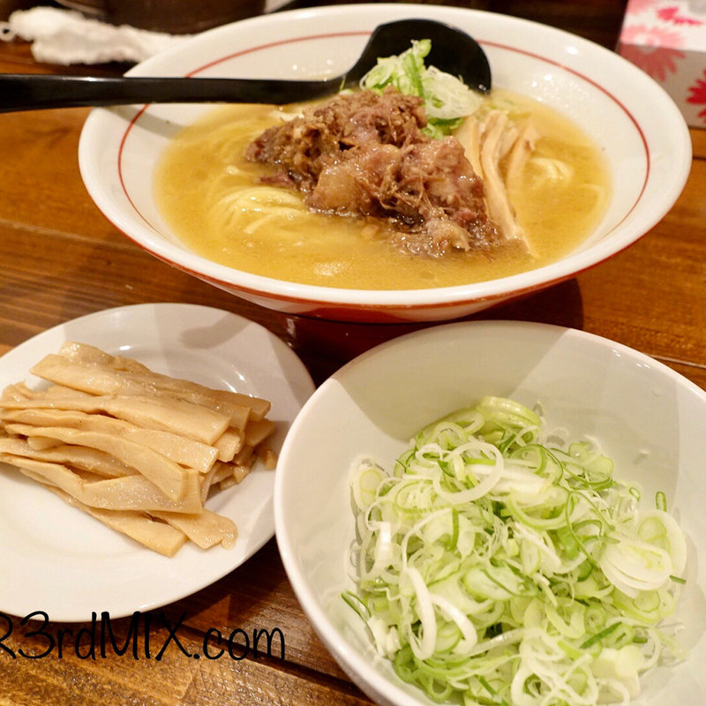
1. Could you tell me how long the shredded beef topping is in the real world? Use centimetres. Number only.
8.8
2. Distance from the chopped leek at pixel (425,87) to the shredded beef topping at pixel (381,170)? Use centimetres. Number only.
6.5
